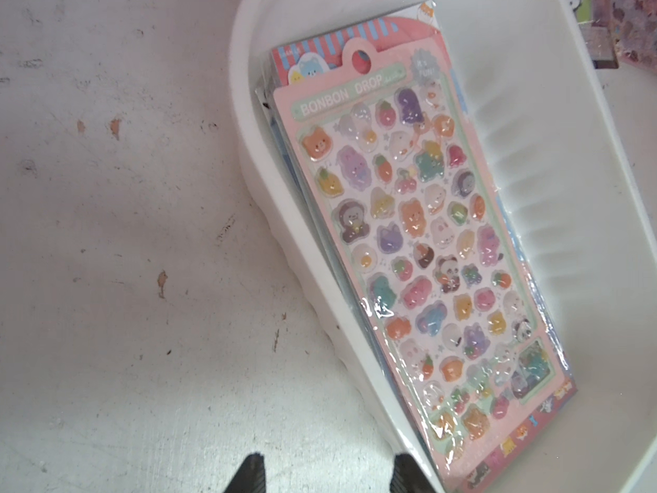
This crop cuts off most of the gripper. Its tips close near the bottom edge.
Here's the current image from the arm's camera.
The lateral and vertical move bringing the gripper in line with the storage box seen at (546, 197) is 127 millimeters to the right and 35 millimeters up.
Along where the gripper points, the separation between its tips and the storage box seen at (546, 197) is 138 millimeters.
